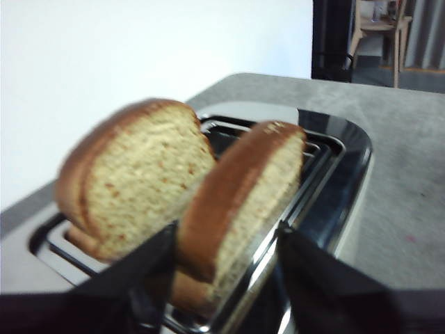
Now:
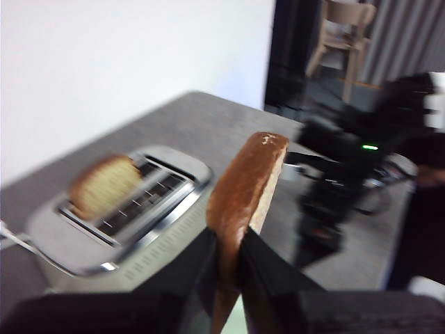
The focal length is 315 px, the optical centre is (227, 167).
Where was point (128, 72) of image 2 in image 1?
[158, 47]
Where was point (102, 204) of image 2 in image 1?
[142, 215]
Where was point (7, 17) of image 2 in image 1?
out of view
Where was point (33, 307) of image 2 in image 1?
on the gripper
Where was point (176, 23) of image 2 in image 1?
out of view
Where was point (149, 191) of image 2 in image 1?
hidden
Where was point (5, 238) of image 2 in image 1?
out of view
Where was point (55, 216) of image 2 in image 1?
[31, 254]
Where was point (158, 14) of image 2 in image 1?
out of view
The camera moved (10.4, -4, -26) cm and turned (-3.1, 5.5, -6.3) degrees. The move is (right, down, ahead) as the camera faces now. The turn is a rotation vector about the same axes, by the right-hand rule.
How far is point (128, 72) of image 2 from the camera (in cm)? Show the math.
Same point in image 1: (158, 47)
Lens distortion: small
Corrected for the turn = (158, 47) rotated by (3.1, -5.5, 6.3) degrees = (139, 15)
Parallax in y = 15 - 72 = -57 px
Pixels from centre = 15 - 167 = -152 px
Depth = (focal length × move down - pixels from centre × move ahead) / parallax = (315 × (-4) - (-152) × (-26)) / (-57) = (-1260 - 3952) / (-57) = -5212 / (-57) = 91.4 cm
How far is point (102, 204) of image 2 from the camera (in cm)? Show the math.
Same point in image 1: (142, 215)
Lens distortion: small
Corrected for the turn = (142, 215) rotated by (3.1, -5.5, 6.3) degrees = (105, 187)
Parallax in y = 187 - 204 = -17 px
Pixels from centre = 187 - 167 = 20 px
Depth = (focal length × move down - pixels from centre × move ahead) / parallax = (315 × (-4) - 20 × (-26)) / (-17) = (-1260 - (-520)) / (-17) = -740 / (-17) = 43.5 cm
